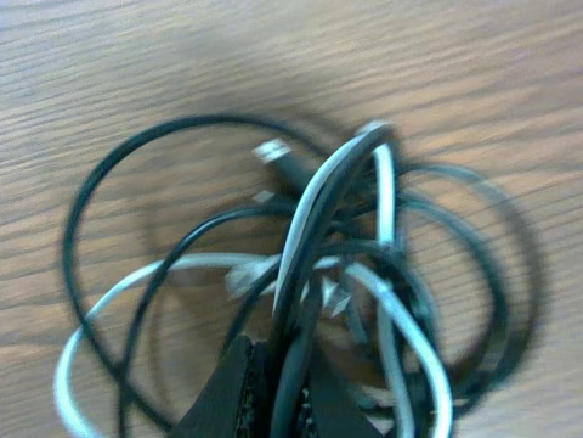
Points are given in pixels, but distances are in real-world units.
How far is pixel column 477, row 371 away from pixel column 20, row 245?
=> Around 22.8 centimetres
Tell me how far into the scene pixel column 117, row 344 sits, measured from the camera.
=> Around 18.0 centimetres
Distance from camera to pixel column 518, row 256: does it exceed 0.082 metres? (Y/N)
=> Y
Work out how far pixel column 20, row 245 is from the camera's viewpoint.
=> Around 19.6 centimetres
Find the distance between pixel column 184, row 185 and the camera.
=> Around 20.4 centimetres
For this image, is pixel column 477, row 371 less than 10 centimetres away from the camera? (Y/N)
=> N
